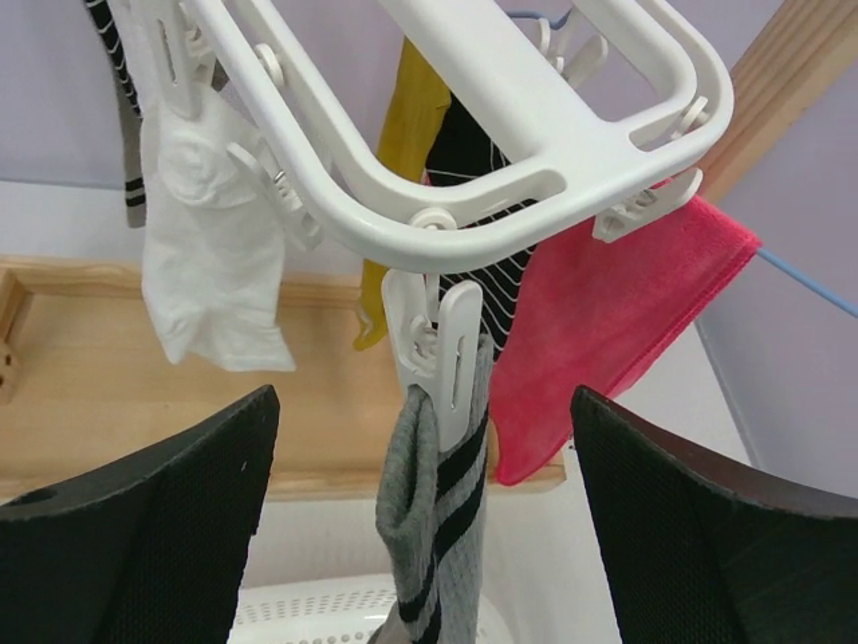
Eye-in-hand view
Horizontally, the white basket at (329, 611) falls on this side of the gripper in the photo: left
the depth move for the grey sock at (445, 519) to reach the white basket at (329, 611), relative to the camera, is farther
